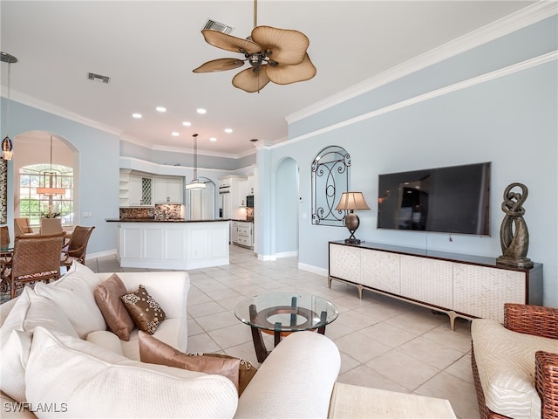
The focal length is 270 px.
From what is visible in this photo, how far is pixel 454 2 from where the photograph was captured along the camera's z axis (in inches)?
109

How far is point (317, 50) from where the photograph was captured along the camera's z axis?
3.59 m

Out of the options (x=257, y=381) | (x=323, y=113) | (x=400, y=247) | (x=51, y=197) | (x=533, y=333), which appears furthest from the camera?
(x=51, y=197)

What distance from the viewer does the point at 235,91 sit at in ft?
15.9

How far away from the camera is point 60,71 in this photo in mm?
4156

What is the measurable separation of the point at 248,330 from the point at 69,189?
31.4 feet

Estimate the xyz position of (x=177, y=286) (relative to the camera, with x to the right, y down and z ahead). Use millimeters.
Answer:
(-858, 652, 2316)

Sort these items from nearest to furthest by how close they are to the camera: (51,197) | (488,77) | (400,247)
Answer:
(488,77) < (400,247) < (51,197)

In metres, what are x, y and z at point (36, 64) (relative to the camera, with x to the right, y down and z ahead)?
(-3.50, -2.09, 3.95)

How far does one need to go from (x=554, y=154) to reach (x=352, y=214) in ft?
7.67

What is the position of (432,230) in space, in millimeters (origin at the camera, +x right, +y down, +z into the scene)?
(1904, 255, 3412)

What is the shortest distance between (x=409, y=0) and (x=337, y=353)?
3288mm

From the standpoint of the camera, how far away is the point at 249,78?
2578 millimetres

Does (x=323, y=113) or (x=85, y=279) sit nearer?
(x=85, y=279)

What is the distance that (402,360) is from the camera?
2367mm

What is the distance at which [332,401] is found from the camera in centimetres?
120

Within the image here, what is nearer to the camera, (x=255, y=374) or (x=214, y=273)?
(x=255, y=374)

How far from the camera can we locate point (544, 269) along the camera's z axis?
271 cm

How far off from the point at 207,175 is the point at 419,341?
28.5ft

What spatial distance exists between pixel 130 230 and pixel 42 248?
2.61 metres

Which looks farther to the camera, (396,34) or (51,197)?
(51,197)

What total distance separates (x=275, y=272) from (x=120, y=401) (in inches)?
196

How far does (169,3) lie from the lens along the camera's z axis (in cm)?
277
